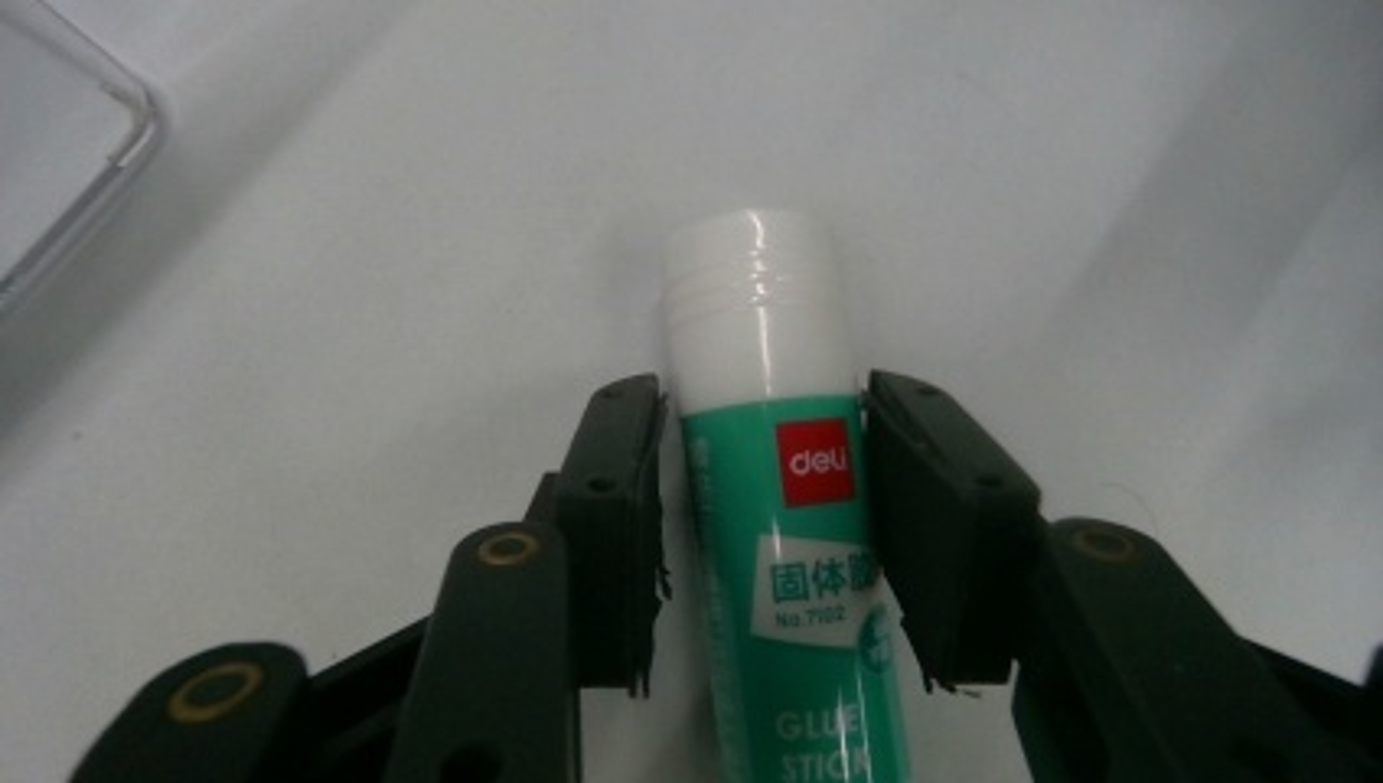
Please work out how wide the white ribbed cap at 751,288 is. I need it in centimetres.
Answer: 2.1 centimetres wide.
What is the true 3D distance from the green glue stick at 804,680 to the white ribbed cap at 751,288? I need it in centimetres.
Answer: Estimated: 4.5 centimetres.
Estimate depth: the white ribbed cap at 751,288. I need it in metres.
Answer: It's about 0.086 metres away.
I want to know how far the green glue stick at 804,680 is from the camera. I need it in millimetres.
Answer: It's about 77 millimetres away.
